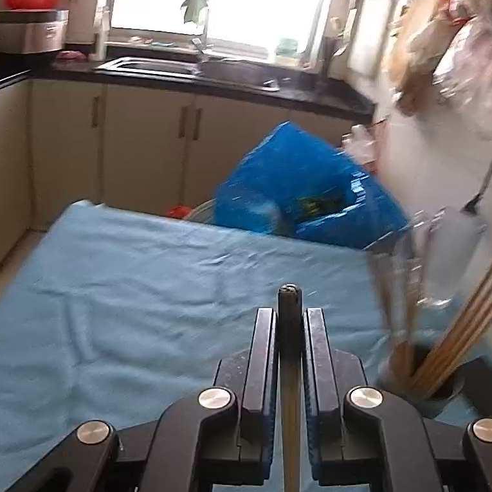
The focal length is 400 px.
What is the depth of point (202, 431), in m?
0.068
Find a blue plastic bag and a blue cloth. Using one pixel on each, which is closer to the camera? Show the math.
Blue plastic bag: at (307, 187), depth ≈ 96.3 cm
Blue cloth: at (101, 322), depth ≈ 42.5 cm
Depths: 42.5 < 96.3
Answer: blue cloth
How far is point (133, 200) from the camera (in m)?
1.626
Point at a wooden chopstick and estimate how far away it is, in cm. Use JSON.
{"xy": [291, 431], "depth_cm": 11.3}
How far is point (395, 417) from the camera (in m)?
0.071
